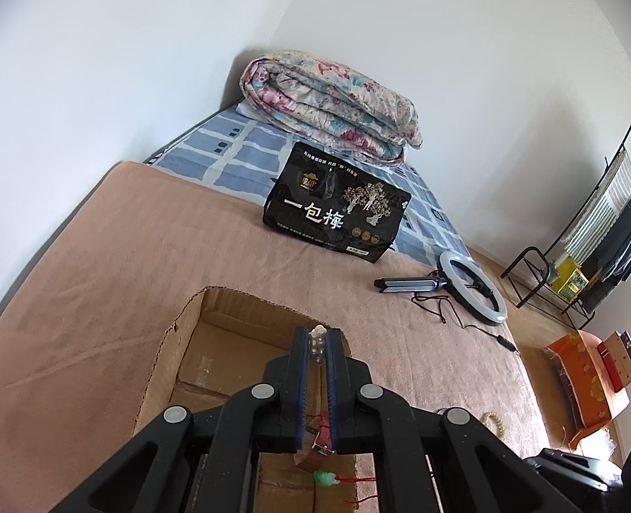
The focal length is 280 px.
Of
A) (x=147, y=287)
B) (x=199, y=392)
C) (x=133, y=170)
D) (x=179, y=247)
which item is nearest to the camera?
(x=199, y=392)

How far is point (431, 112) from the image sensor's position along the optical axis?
1367 mm

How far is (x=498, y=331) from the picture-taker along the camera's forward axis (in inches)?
22.98

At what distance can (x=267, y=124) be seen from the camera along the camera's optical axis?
38.22 inches

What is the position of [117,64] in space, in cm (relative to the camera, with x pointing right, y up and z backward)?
(-29.2, 28.7, -26.5)

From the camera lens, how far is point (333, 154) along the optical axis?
1.028m

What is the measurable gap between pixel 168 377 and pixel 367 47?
1571mm

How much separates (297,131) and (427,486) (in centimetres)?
109.0

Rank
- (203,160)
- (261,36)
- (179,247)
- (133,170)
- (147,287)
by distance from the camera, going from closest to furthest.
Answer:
(147,287), (179,247), (133,170), (203,160), (261,36)

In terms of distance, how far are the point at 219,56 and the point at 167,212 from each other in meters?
0.582

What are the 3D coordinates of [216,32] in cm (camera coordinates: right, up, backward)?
(-25.5, 58.4, -52.9)

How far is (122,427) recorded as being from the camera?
0.568ft

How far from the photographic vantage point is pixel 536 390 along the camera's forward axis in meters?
1.013

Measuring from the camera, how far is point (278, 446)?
0.064 m

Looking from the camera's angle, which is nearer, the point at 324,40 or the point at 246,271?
the point at 246,271

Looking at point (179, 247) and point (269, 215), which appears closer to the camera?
point (179, 247)

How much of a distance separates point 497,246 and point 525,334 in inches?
31.67

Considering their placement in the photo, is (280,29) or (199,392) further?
(280,29)

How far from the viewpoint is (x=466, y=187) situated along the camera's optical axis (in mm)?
1652

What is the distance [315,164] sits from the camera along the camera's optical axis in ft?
1.451

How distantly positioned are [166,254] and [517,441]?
2.206 feet

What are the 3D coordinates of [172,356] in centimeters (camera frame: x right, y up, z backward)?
(-13.1, -9.0, -22.2)

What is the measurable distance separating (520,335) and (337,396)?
6.047 ft
